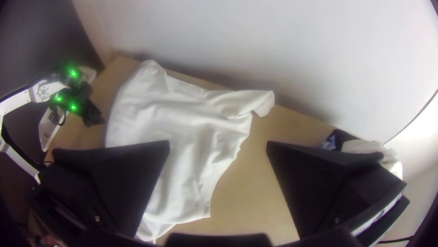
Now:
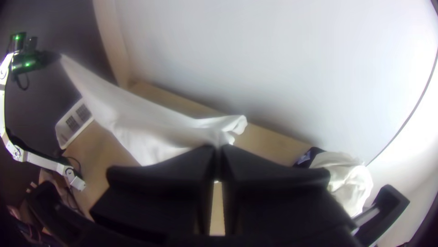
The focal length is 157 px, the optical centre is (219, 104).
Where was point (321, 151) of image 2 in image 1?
[349, 137]
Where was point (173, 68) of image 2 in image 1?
[153, 35]
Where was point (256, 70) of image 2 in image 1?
[258, 26]
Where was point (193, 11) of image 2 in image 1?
out of view
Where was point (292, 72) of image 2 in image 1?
[308, 28]
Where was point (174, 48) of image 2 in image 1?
[151, 10]
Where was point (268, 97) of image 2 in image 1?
[275, 61]
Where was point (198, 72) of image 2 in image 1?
[182, 35]
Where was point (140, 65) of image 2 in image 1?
[119, 39]
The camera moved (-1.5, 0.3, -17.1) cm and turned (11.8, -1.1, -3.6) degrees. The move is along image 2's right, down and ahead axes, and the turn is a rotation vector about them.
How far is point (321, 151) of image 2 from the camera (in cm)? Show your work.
Same point in image 1: (349, 137)
Lens distortion: too large to triangulate
Depth by eye ≈ 42.4 cm
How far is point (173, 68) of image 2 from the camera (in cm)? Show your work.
Same point in image 1: (153, 35)
Lens distortion: too large to triangulate
Depth by eye ≈ 89.2 cm
